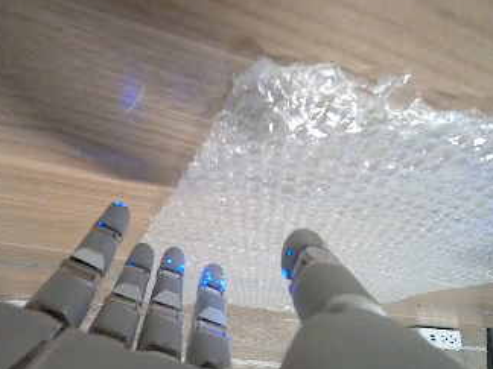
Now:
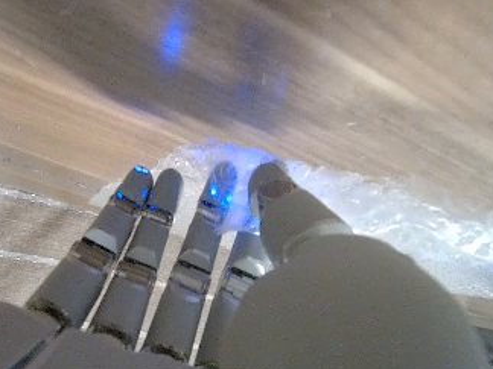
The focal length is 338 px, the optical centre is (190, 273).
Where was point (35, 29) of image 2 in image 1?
[97, 125]
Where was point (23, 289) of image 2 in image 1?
out of view
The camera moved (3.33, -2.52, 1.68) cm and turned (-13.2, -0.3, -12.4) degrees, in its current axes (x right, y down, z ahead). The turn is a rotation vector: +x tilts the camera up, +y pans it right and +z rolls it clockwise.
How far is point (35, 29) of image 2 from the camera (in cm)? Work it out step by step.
In image 1: (97, 125)
Lens distortion: small, but non-square pixels can throw off triangulation
Estimated depth ≈ 12.8 cm
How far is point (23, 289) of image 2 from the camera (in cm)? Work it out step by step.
In image 1: out of view, so can't triangulate
Estimated depth ≈ 66.2 cm
